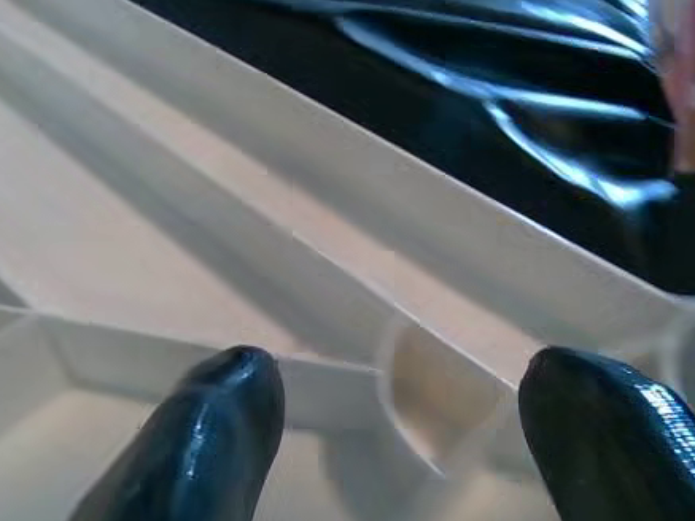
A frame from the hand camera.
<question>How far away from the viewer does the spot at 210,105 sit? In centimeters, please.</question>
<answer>Somewhere near 21.1 cm.</answer>
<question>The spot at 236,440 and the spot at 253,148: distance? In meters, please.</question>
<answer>It's about 0.138 m.</answer>
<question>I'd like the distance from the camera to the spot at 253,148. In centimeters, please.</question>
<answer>Somewhere near 20.2 cm.</answer>
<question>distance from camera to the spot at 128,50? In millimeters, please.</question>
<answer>The camera is 233 mm from the spot at 128,50.</answer>
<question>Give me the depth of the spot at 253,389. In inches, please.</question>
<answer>Close to 3.5 in.</answer>
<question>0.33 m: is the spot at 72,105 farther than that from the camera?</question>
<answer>no</answer>
